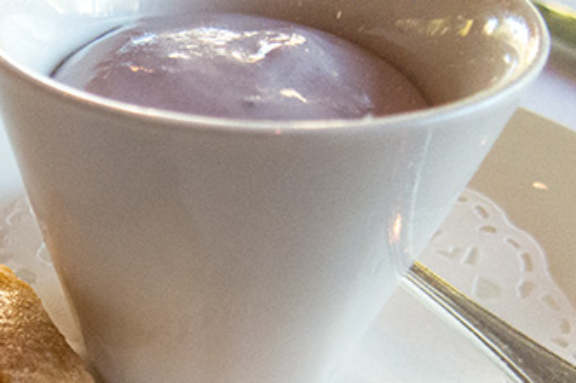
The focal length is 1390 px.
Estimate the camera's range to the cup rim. 161 mm
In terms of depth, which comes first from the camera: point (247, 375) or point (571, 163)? Point (247, 375)
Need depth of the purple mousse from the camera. 193 mm
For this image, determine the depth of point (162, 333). 198 mm
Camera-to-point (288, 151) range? 162 mm
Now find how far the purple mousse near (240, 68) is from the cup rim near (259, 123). 34 mm
